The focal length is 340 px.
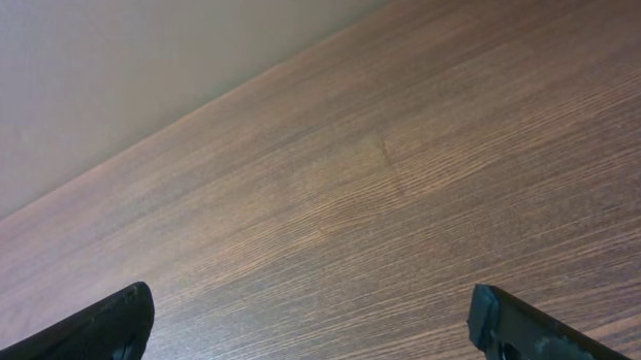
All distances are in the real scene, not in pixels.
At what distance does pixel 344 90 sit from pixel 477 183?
217 millimetres

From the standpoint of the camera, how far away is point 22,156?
0.588m

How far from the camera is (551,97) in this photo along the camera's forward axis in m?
0.268

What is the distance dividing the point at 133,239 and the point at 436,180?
34.6 cm

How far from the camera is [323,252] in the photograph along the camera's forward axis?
0.866 ft

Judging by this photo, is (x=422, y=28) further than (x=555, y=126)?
Yes

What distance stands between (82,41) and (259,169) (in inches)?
14.54

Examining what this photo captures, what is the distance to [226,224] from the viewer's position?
33.8cm

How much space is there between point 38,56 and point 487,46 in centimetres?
61.8

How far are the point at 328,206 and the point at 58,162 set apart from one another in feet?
1.926

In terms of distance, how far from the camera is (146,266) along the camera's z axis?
0.349 meters

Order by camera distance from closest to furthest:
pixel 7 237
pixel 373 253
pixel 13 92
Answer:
pixel 373 253, pixel 13 92, pixel 7 237

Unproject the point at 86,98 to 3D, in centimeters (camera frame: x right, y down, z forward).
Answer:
(-39.0, -13.6, 54.7)

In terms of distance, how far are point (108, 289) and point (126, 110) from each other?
345 millimetres

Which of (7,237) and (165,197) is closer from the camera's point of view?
(165,197)

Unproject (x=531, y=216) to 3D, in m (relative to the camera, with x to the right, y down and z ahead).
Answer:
(0.134, 0.023, 0.213)

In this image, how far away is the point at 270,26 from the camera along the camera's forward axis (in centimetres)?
53.5

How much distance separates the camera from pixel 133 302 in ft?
0.275

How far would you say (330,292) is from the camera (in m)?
0.238

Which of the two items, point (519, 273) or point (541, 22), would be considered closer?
point (519, 273)

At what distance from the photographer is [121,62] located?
523 mm

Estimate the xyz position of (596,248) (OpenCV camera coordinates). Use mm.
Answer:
(153, 38, 186)

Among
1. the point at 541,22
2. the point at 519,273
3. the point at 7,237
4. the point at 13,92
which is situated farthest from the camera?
the point at 7,237
